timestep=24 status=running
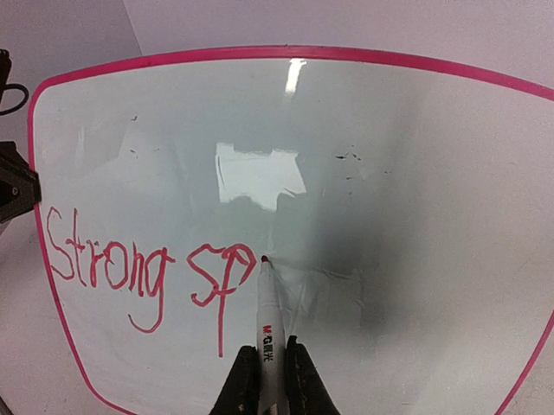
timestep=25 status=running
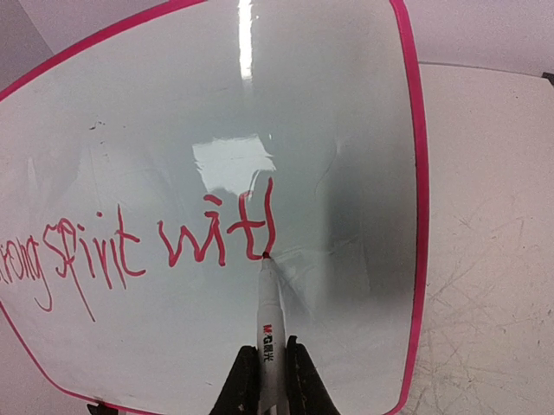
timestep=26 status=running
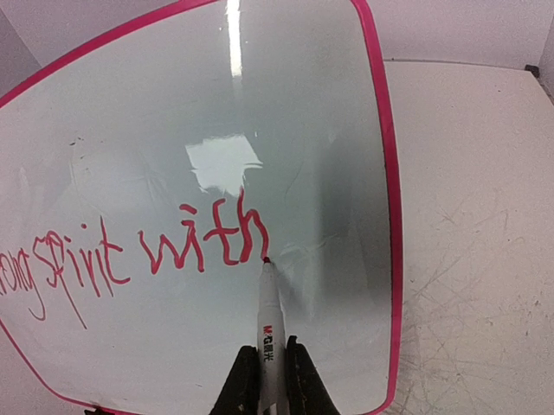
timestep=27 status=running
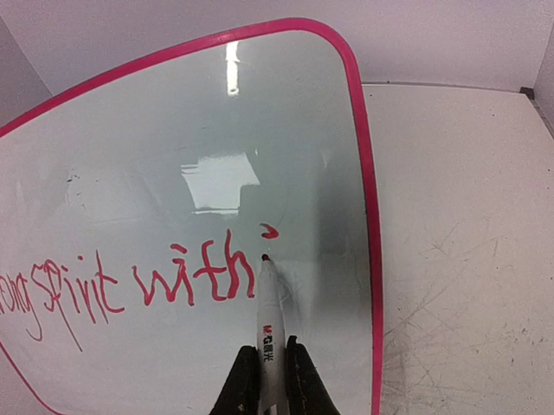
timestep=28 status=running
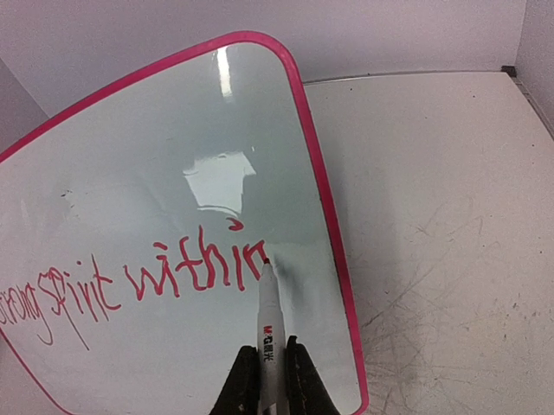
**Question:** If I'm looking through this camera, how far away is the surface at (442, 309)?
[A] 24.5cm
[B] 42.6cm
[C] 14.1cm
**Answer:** A

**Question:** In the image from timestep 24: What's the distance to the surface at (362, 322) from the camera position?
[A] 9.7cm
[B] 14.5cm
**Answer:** B

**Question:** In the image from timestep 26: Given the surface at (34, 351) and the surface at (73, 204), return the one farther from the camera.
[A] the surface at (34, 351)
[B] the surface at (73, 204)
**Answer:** A

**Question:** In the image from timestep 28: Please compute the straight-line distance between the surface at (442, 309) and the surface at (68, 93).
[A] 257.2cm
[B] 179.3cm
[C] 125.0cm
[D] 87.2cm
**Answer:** D

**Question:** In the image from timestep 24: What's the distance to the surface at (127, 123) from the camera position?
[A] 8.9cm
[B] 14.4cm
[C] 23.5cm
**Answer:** B

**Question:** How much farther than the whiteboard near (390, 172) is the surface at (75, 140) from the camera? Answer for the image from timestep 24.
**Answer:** 2.8cm

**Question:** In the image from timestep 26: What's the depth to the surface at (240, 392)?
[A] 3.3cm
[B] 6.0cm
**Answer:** B

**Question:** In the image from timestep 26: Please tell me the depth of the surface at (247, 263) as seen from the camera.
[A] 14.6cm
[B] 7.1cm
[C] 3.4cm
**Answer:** A

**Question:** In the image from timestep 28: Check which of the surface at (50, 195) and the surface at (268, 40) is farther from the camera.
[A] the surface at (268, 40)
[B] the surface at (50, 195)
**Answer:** B

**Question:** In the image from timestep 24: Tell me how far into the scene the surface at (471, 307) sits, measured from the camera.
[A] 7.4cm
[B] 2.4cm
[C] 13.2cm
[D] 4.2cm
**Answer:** C

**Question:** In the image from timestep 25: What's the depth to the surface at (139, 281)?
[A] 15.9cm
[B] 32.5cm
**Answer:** A

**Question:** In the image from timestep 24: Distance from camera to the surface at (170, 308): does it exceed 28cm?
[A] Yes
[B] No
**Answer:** B

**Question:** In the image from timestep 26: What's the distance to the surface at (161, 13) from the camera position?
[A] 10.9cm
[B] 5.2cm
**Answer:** A

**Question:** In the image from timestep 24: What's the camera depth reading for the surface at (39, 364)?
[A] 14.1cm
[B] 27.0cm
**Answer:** B

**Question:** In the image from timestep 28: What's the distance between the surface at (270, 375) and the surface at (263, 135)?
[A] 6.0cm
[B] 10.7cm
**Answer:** B

